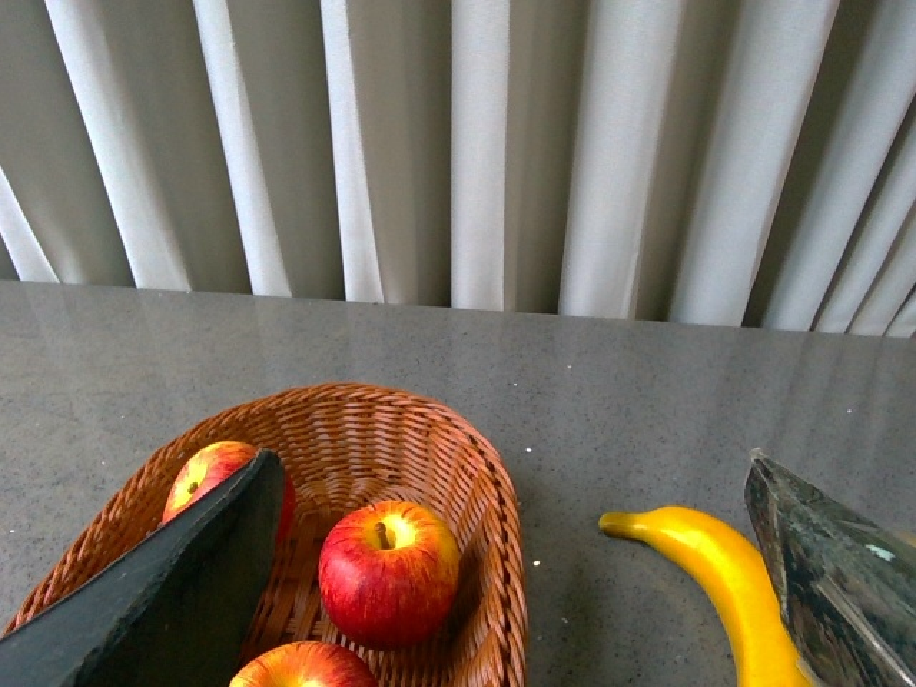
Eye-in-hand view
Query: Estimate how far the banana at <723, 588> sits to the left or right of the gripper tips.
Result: Best guess: 15 cm right.
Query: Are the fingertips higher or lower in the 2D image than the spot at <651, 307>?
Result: The fingertips are lower in the 2D image.
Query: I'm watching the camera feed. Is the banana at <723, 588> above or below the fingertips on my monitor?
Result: The banana at <723, 588> appears below the fingertips in the picture.
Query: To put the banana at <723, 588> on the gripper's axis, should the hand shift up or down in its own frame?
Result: Move the gripper down.
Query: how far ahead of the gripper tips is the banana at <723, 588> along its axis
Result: The banana at <723, 588> is 14 cm ahead.
